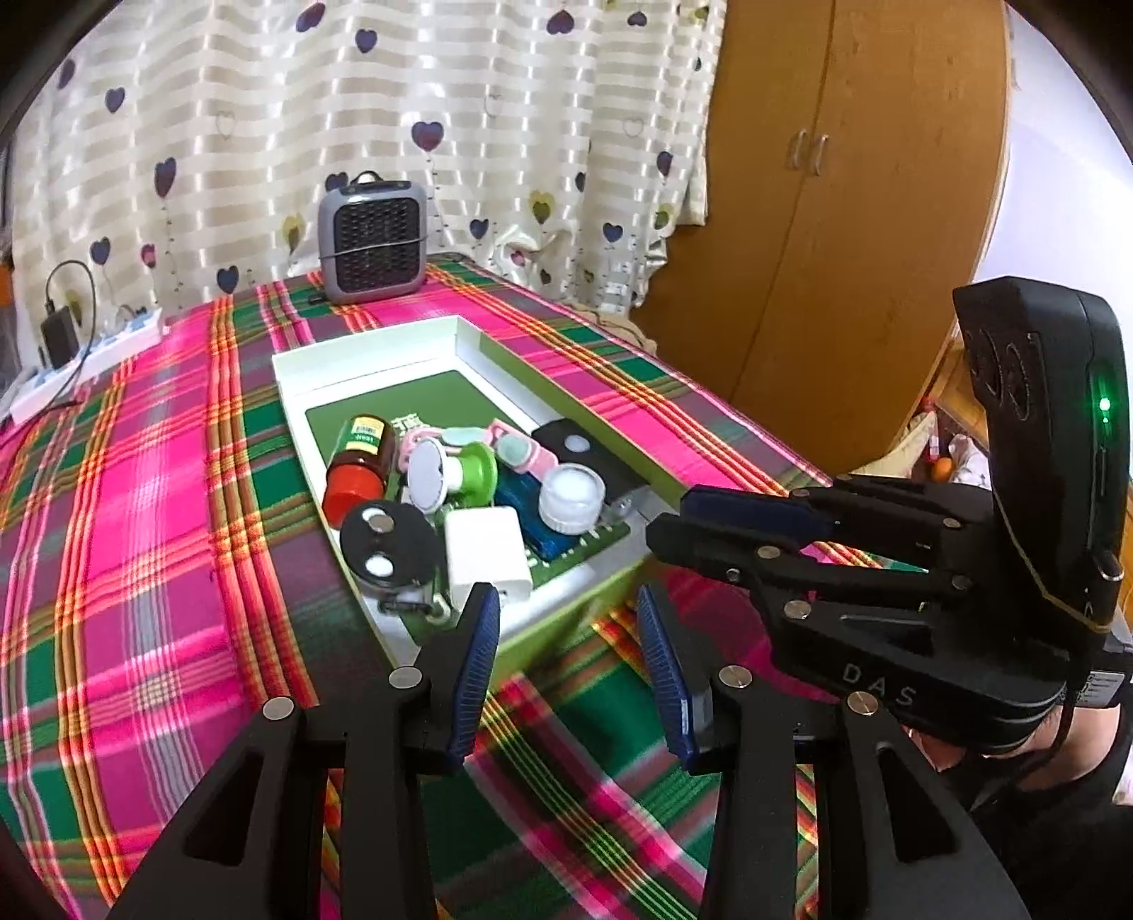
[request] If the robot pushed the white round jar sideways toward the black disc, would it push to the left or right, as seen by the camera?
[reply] left
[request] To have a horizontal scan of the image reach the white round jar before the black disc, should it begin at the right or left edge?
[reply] right
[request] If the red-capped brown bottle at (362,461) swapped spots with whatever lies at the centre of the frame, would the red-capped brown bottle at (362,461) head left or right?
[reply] right
